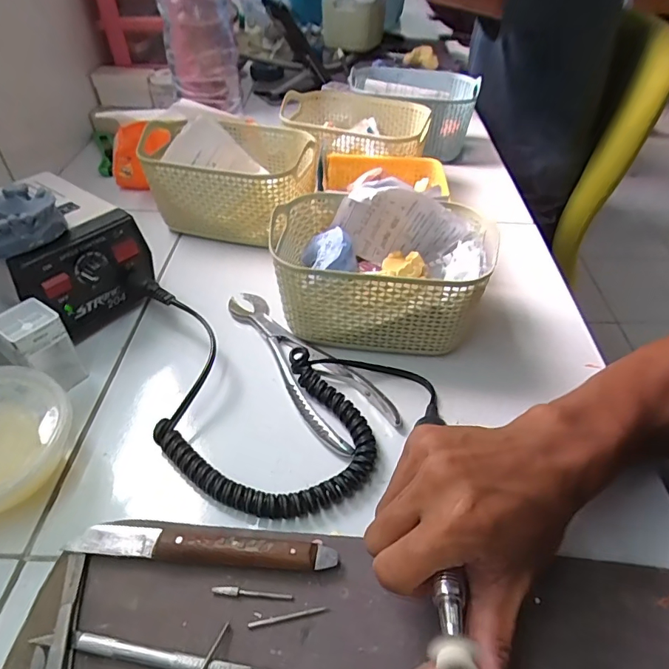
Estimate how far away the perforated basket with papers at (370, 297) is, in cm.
38.9
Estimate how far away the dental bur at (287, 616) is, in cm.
24.8
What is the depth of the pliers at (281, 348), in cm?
37.6
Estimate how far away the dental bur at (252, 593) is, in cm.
25.6
